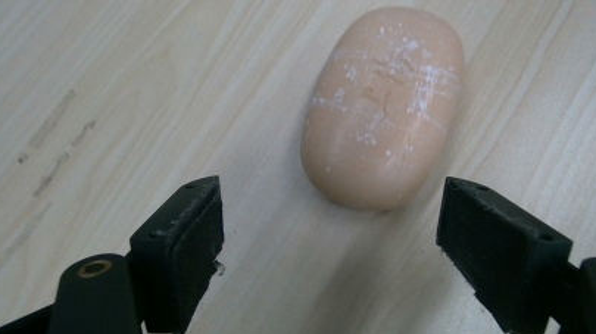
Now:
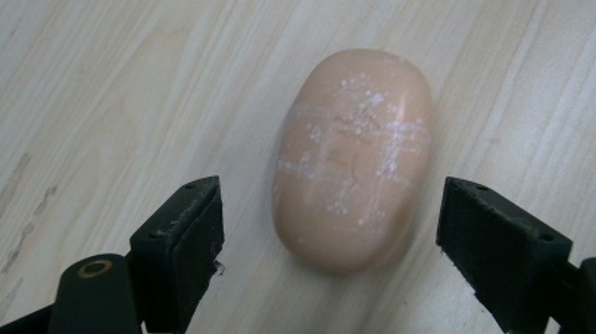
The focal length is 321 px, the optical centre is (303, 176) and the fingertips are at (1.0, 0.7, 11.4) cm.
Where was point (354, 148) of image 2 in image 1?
[388, 86]
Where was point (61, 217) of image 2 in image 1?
[95, 148]
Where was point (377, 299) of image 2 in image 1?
[395, 243]
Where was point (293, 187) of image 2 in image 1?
[325, 119]
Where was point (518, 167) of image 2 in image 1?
[544, 130]
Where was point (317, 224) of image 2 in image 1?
[345, 153]
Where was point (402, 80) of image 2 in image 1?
[437, 31]
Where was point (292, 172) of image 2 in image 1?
[325, 106]
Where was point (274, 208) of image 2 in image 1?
[303, 143]
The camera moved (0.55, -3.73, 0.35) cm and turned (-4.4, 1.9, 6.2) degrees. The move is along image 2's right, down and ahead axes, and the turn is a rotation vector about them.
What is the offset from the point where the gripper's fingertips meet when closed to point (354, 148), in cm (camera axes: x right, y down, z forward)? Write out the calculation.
Same point in image 1: (388, 86)
Lens distortion: small
With the camera's turn undone = (388, 86) rotated by (4.4, -1.9, -6.2) degrees = (367, 51)
Shift in y = 51 − 148 = -97 px
Pixels from centre = 51 − 176 = -125 px
Depth = (focal length × move down − pixels from centre × move ahead) ÷ shift = (321 × (-3.73) − (-125) × 0.35) ÷ (-97) = (-1197.33 − (-43.75)) ÷ (-97) = -1153.58 ÷ (-97) = 11.9 cm
Right of the camera = (x − centre x) × depth ÷ focal length = (354 − 303) × 11.9 ÷ 321 = 1.9 cm
Down from the camera = (y − centre y) × depth ÷ focal length = (148 − 176) × 11.9 ÷ 321 = -1.0 cm
From the fingertips = (right, down, depth) − fingertips = (1.9, -1.0, 11.9) − (1.0, 0.7, 11.4) = (0.9, -1.7, 0.5) cm
Between the fingers? maybe
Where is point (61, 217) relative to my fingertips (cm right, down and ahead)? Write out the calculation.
Same point in image 1: (95, 148)
Lens distortion: small
With the camera's turn undone = (95, 148) rotated by (4.4, -1.9, -6.2) degrees = (75, 146)
Shift in y = 146 − 217 = -71 px
Pixels from centre = 146 − 176 = -30 px
Depth = (focal length × move down − pixels from centre × move ahead) ÷ shift = (321 × (-3.73) − (-30) × 0.35) ÷ (-71) = (-1197.33 − (-10.5)) ÷ (-71) = -1186.83 ÷ (-71) = 16.7 cm
Right of the camera ≈ -12.8 cm
Down from the camera ≈ 2.1 cm
From the fingertips = (right, down, depth) − fingertips = (-12.8, 2.1, 16.7) − (1.0, 0.7, 11.4) = (-13.8, 1.4, 5.3) cm
Between the fingers? no
